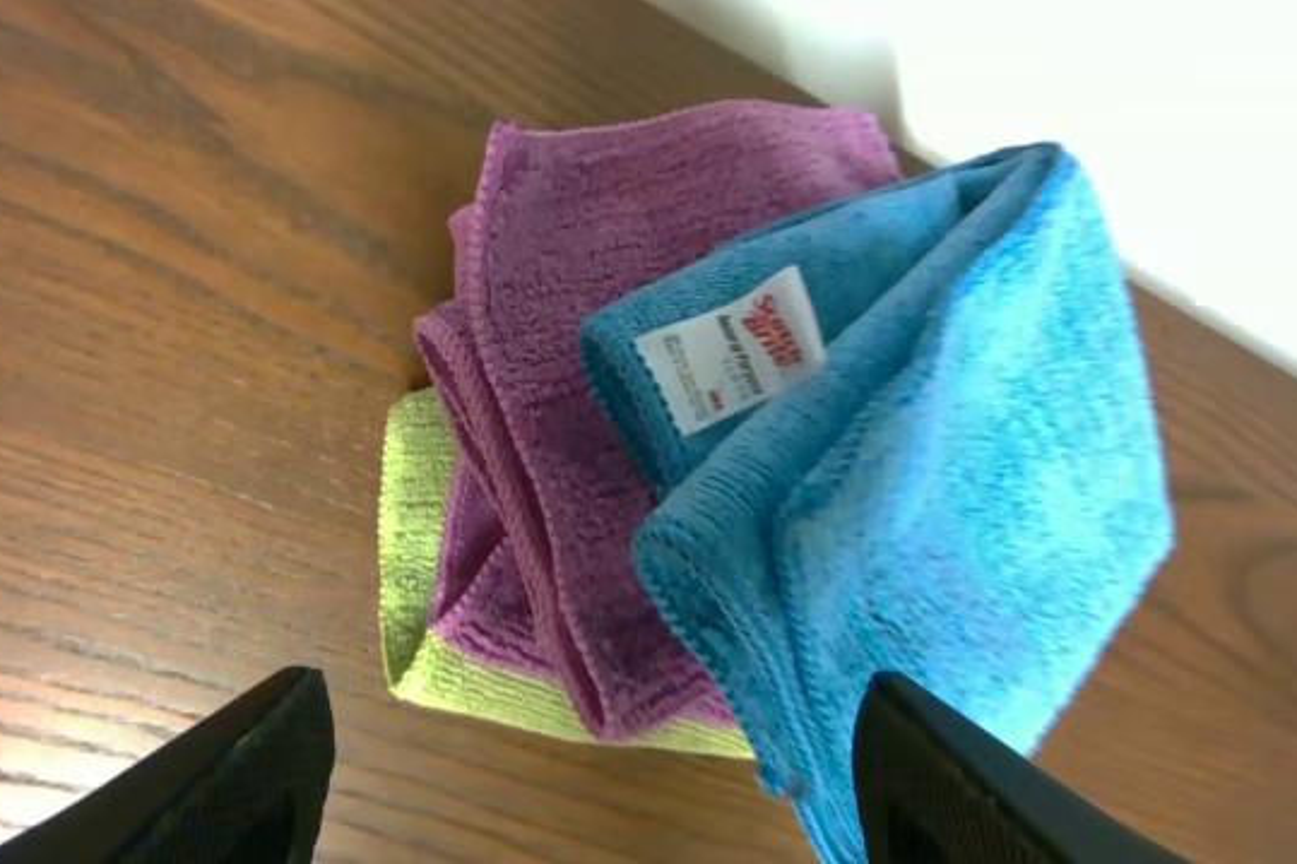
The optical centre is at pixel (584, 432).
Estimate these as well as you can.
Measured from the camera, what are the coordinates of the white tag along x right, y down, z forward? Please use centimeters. (3.1, -1.6, 15.9)
